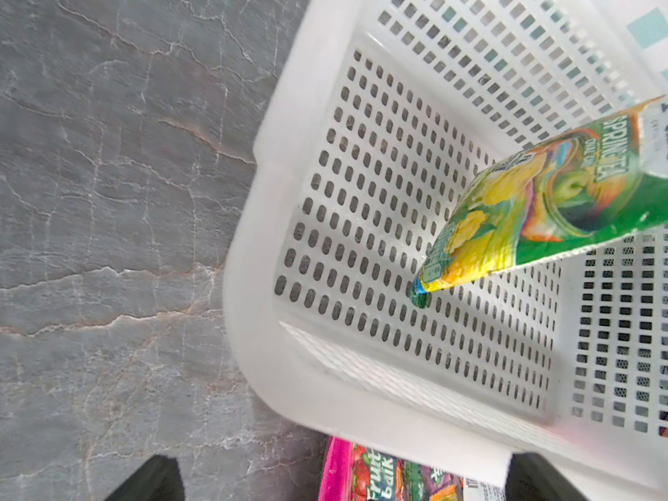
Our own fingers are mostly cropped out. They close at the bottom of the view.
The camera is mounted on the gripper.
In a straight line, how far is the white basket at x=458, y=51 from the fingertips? Close to 262 millimeters.
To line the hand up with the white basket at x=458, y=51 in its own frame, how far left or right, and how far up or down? The gripper should go 81 millimeters right and 87 millimeters up.
